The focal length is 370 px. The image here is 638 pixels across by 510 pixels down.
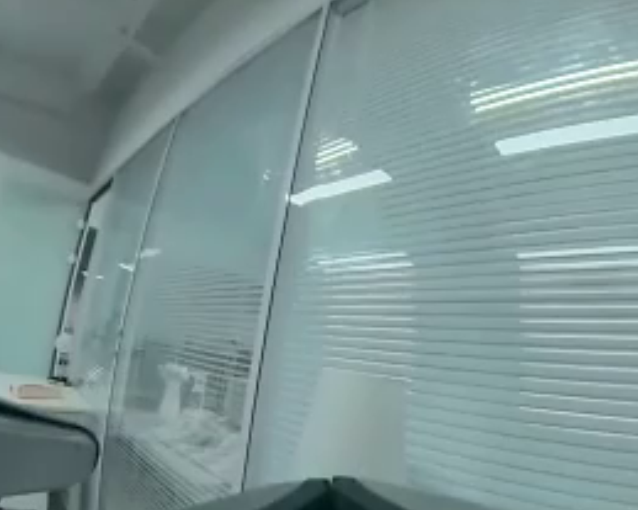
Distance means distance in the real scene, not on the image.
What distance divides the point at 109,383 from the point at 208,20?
234.7cm

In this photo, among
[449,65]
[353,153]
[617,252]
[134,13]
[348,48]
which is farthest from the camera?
[134,13]

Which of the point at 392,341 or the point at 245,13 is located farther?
the point at 245,13

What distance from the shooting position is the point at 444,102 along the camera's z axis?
75.0 cm

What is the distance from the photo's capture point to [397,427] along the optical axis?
39.9cm

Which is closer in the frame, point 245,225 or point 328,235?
point 328,235

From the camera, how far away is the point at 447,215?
2.185 ft

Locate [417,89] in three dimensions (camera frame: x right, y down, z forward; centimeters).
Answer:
(22.6, -38.6, 81.7)

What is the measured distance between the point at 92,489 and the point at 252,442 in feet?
4.796

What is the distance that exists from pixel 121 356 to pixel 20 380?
2.494ft

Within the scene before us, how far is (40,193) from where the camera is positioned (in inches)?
124.01

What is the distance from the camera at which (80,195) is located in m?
3.431

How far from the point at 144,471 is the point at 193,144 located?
1.439m

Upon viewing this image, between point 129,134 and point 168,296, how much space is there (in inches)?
82.96

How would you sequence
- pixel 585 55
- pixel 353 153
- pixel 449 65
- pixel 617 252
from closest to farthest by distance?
pixel 617 252
pixel 585 55
pixel 449 65
pixel 353 153

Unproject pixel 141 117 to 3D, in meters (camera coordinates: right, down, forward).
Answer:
(-1.399, -1.110, 2.734)

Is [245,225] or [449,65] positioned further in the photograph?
[245,225]

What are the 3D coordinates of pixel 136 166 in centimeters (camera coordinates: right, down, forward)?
(-125.3, -62.5, 240.9)

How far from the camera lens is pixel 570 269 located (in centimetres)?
48.8

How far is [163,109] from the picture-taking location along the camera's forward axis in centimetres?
228.4

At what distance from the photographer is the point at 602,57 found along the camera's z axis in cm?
52.8

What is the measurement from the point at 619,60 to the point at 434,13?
499mm

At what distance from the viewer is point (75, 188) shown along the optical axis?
339.2cm
